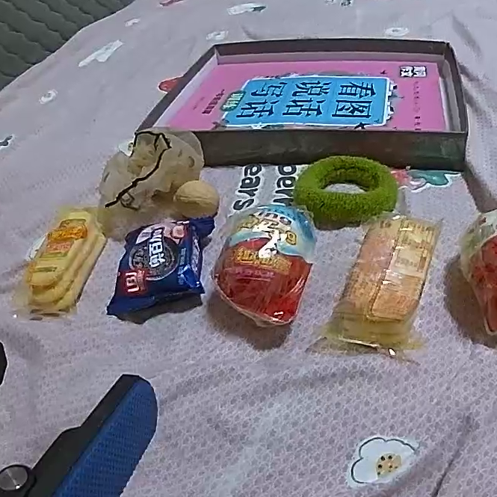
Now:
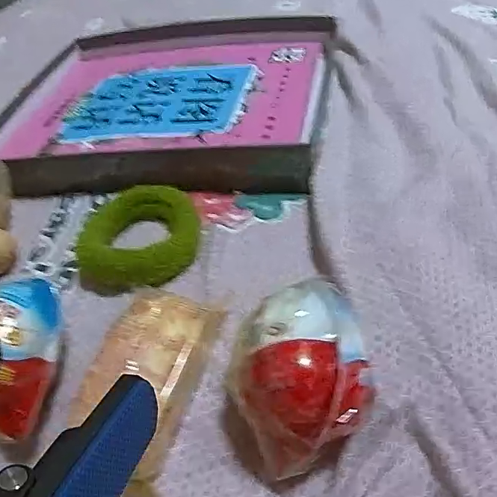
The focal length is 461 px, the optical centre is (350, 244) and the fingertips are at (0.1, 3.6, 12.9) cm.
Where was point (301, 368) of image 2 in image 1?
out of view
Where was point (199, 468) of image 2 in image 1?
[434, 335]
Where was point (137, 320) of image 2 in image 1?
[386, 231]
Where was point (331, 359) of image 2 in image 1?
out of view
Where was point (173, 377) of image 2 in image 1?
[424, 265]
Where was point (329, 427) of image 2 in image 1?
out of view
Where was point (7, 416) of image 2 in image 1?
[277, 301]
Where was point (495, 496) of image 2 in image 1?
out of view
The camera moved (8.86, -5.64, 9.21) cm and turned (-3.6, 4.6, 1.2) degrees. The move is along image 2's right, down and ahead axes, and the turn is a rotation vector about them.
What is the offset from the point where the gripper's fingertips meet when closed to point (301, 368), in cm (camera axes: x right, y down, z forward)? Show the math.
Match in image 1: out of view, so can't triangulate
Estimated depth ≈ 14.8 cm
Right of the camera = (x − centre x) × depth / focal length = (301 − 350) × 14.8 / 461 = -1.6 cm
Down from the camera = (y − centre y) × depth / focal length = (368 − 244) × 14.8 / 461 = 4.0 cm
Offset = (right, down, depth) − fingertips = (-1.6, 4.0, 14.8) − (0.1, 3.6, 12.9) = (-1.7, 0.4, 1.9) cm
Between the fingers? no
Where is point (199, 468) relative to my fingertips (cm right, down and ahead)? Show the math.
Match in image 1: (434, 335)
Lens distortion: too large to triangulate
Estimated depth ≈ 16.1 cm
Right of the camera ≈ -6.0 cm
Down from the camera ≈ 8.9 cm
Offset = (right, down, depth) − fingertips = (-6.0, 8.9, 16.1) − (0.1, 3.6, 12.9) = (-6.1, 5.3, 3.2) cm
Between the fingers? no
